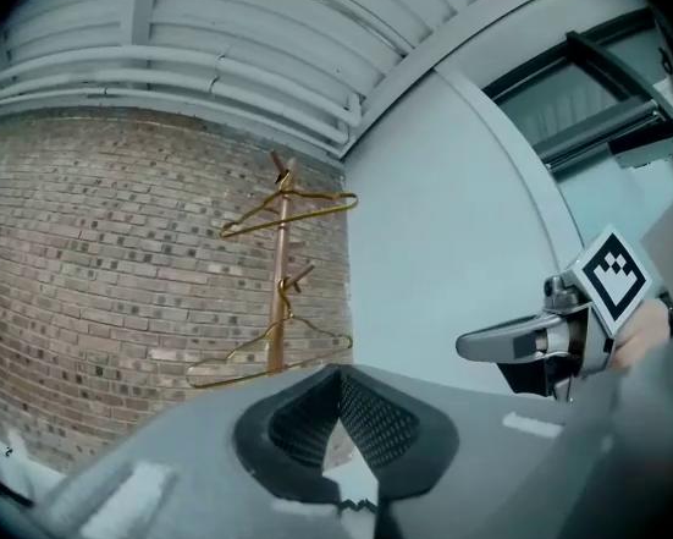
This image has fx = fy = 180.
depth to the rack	0.402 metres.
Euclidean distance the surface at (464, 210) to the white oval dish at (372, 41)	No white oval dish visible.
